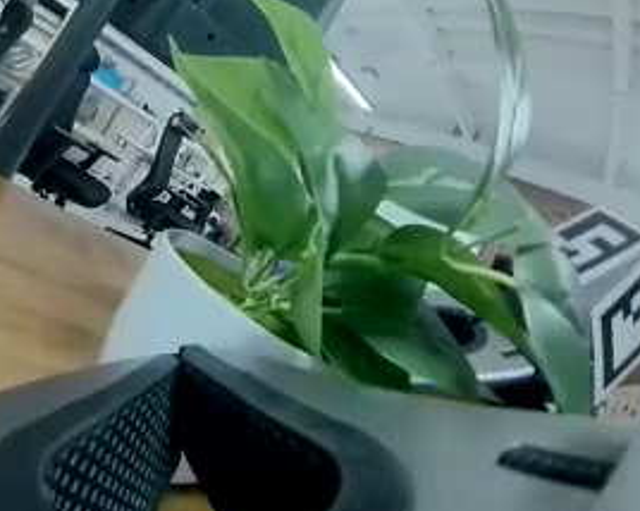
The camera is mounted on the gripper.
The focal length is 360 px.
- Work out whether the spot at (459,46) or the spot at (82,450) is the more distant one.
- My answer is the spot at (459,46).
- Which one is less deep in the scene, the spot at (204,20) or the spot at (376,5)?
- Closer: the spot at (204,20)
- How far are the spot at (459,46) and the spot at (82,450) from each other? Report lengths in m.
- Somewhere around 3.58 metres.
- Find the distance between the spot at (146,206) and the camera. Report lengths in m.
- The depth is 2.21 metres.
